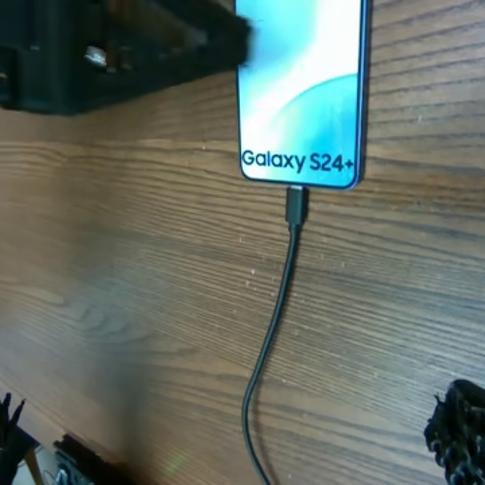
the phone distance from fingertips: 18.1 centimetres
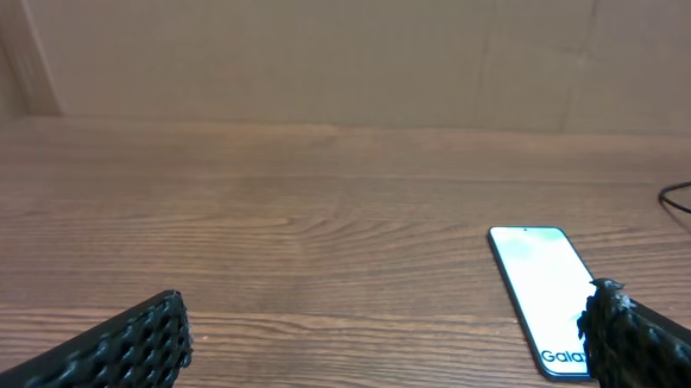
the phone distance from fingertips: 27.8 centimetres
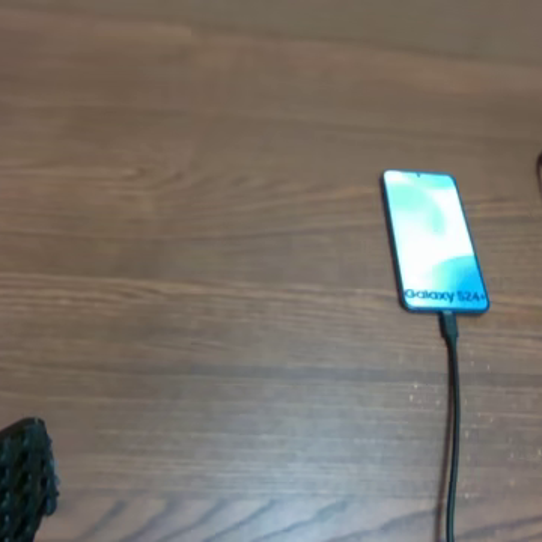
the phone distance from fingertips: 36.8 centimetres
